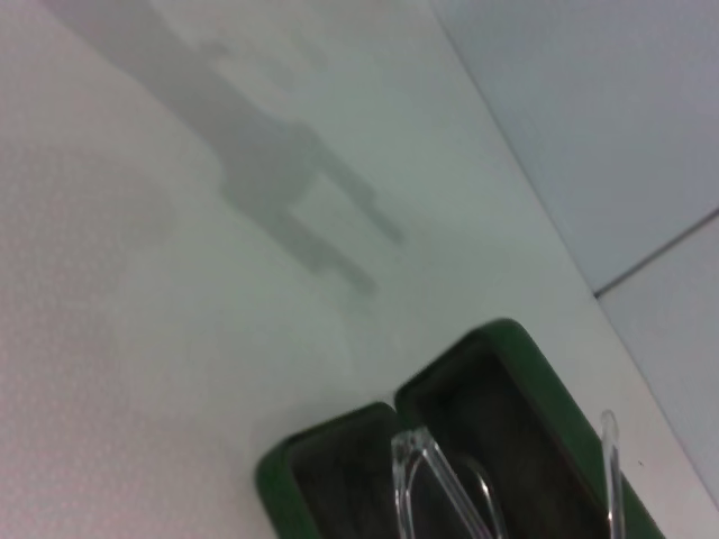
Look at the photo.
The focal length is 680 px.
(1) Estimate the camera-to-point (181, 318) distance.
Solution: Roughly 0.255m.
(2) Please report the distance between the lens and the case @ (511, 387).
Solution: 0.224m.
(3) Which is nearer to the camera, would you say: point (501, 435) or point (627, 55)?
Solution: Point (501, 435) is in front.
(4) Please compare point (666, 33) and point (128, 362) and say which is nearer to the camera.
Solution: Should be point (128, 362).
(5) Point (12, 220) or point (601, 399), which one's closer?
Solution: Point (12, 220) sits closer.
